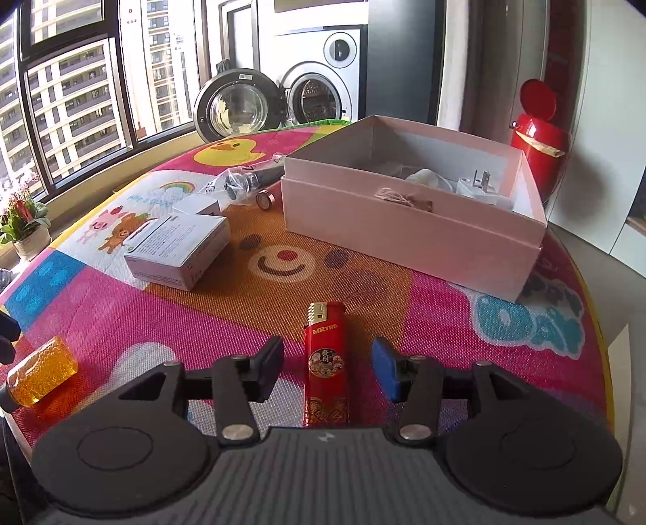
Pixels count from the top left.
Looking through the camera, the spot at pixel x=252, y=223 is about 0.275 m away.
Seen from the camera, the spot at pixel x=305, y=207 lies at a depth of 0.237 m.
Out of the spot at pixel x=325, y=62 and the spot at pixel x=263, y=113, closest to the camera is the spot at pixel x=325, y=62.
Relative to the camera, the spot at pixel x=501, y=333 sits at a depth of 0.175 m.
